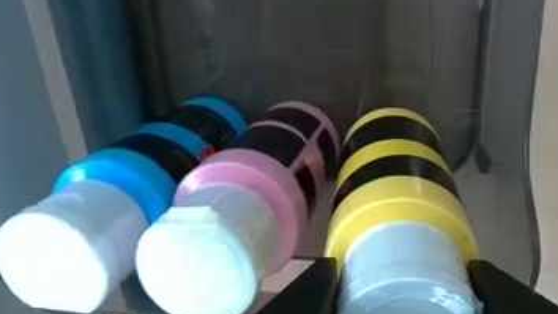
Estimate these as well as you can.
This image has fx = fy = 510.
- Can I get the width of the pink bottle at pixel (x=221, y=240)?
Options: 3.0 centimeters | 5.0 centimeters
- 3.0 centimeters
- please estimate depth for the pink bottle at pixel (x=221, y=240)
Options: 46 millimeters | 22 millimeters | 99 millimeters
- 99 millimeters
